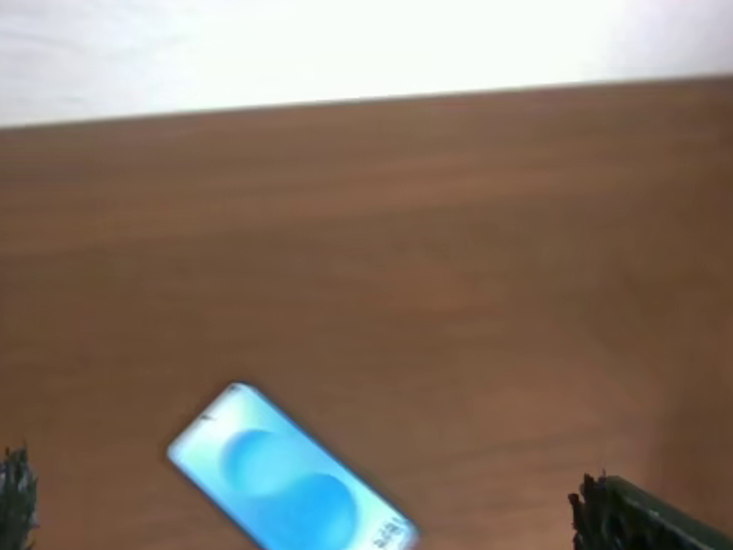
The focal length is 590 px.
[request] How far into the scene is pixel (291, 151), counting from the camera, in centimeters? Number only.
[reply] 57
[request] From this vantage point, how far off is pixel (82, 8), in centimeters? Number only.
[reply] 47
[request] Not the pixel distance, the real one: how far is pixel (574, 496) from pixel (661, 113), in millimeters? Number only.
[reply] 461
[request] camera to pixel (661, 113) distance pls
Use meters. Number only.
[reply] 0.68
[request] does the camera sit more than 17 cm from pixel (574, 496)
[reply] yep
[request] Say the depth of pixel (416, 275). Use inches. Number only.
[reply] 20
